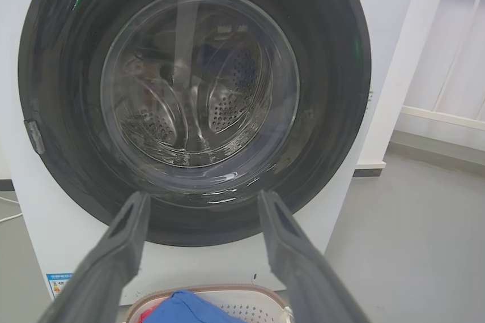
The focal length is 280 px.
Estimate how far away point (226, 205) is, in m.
0.498
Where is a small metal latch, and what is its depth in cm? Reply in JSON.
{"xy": [32, 128], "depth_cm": 36.9}
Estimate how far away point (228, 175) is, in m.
0.527
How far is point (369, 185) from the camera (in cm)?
125.6
